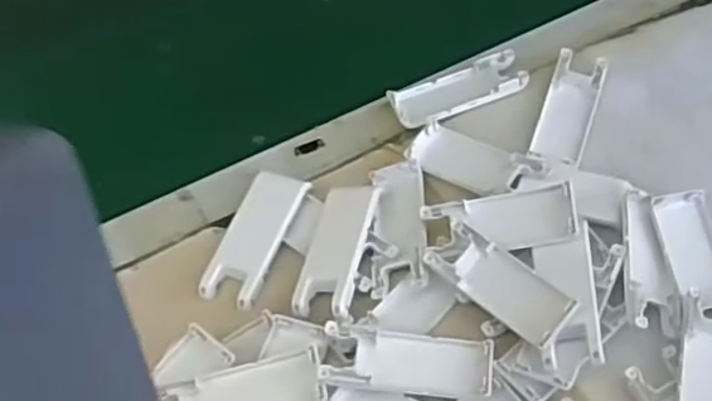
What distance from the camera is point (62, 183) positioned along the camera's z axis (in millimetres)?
184

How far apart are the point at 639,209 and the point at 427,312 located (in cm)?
16.1

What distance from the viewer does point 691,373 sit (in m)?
0.425

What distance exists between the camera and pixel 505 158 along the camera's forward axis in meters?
0.533

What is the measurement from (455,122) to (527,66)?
0.073 meters

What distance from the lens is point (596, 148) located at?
548mm

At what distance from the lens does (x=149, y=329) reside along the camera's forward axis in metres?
0.531

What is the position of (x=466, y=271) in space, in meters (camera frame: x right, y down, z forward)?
(0.073, 0.047, 0.487)

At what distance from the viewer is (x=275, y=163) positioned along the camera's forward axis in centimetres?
59.0

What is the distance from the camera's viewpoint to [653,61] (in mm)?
583

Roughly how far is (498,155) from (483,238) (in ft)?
0.248

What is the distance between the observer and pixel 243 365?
483 millimetres

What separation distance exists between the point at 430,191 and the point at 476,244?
78 millimetres

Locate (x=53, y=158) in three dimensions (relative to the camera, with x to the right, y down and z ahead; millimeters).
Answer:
(-64, -8, 182)

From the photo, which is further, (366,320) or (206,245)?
(206,245)

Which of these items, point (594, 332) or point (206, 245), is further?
point (206, 245)

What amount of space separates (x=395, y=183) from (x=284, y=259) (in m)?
0.095

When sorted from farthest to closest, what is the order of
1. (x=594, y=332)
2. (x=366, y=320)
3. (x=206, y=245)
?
(x=206, y=245), (x=366, y=320), (x=594, y=332)

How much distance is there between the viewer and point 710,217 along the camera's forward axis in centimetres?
49.1

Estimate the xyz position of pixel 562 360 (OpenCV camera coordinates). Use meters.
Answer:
(0.129, 0.099, 0.450)

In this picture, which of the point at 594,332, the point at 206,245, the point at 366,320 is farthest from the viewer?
the point at 206,245

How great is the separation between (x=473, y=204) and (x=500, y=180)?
0.032 meters
